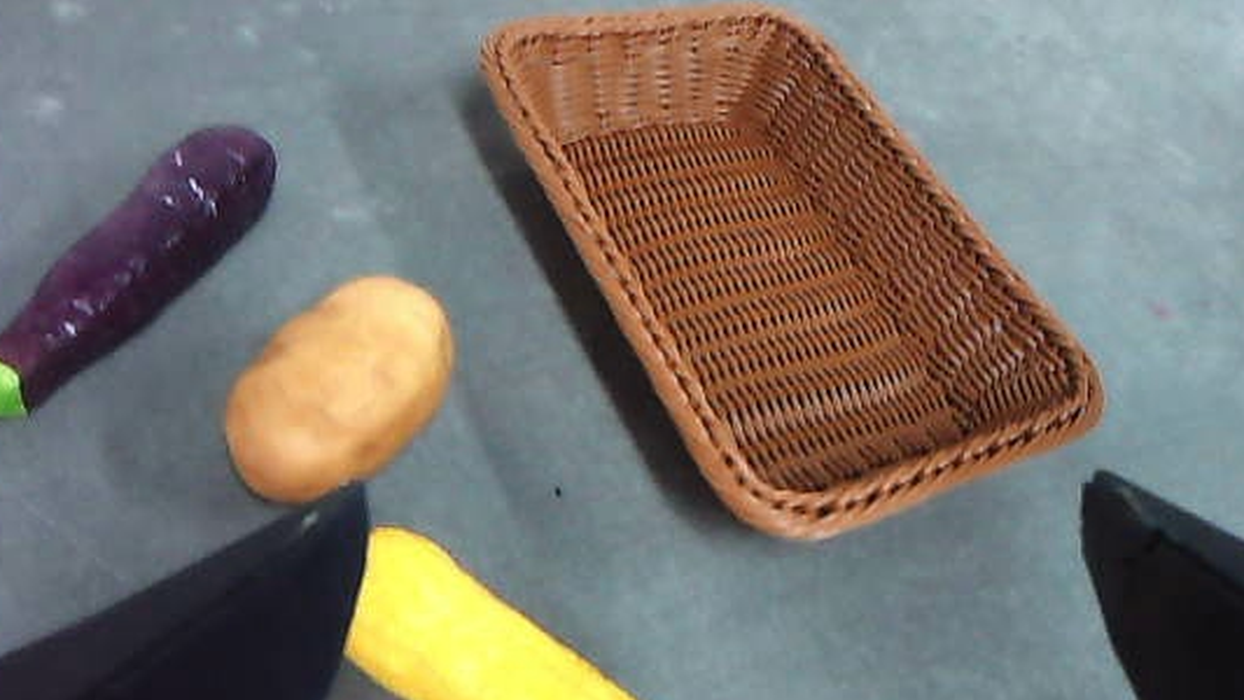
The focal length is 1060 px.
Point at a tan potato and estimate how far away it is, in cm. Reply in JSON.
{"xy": [339, 390], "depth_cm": 36.4}
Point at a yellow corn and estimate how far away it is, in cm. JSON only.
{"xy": [507, 675], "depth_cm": 33.1}
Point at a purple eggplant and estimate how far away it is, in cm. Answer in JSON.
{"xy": [129, 271], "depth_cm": 40.1}
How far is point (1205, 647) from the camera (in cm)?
10.5
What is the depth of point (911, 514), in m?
0.466
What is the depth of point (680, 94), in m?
0.579
